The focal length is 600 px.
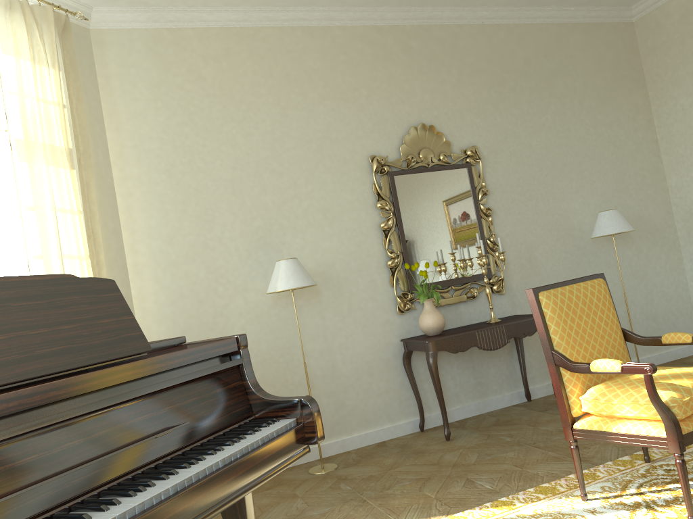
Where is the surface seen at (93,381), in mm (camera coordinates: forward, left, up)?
(1555, 655, -317)

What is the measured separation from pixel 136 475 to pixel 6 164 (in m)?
3.15

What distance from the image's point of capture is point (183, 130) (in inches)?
181

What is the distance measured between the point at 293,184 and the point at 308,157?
27cm

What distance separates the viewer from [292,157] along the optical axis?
16.0ft

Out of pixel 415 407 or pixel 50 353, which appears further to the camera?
pixel 415 407

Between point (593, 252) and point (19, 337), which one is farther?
point (593, 252)

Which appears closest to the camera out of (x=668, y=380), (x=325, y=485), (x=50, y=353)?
(x=50, y=353)

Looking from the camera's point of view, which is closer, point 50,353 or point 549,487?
point 50,353

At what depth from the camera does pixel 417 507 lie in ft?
10.8

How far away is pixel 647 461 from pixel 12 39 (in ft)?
14.6

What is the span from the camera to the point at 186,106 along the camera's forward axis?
462 cm

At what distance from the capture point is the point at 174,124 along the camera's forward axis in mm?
4581

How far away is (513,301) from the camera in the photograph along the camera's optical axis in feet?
17.8

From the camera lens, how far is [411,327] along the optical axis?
505 centimetres

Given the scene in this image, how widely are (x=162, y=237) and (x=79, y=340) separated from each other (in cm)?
291

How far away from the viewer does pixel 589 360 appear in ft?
10.2

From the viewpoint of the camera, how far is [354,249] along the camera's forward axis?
496cm

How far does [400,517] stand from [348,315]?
1.92 meters

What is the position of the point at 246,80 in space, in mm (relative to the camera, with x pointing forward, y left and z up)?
(4805, 805, 1433)

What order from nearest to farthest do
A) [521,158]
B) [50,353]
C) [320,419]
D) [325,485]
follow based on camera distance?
[50,353], [320,419], [325,485], [521,158]

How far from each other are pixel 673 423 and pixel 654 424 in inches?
5.2

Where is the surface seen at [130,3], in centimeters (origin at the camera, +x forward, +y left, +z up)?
(441, 159, 188)
